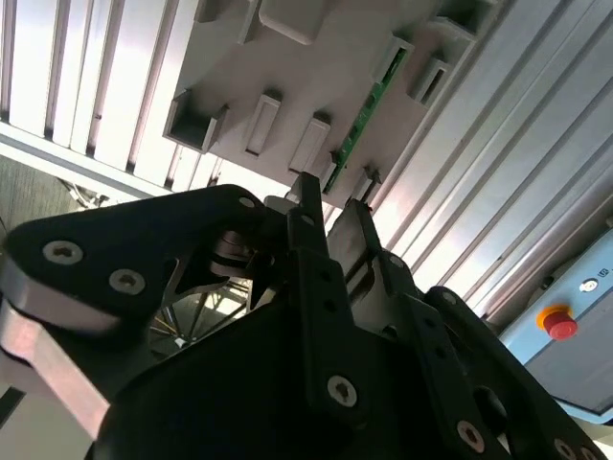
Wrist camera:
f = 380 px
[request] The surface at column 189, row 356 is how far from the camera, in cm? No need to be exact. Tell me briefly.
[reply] Maybe 7 cm.
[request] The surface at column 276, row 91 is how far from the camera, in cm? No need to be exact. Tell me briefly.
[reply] Maybe 33 cm.
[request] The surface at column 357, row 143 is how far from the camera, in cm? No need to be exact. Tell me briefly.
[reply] Maybe 35 cm.
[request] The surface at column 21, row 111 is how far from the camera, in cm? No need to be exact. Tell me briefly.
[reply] Maybe 35 cm.
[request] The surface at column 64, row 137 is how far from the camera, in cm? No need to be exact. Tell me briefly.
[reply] Maybe 36 cm.
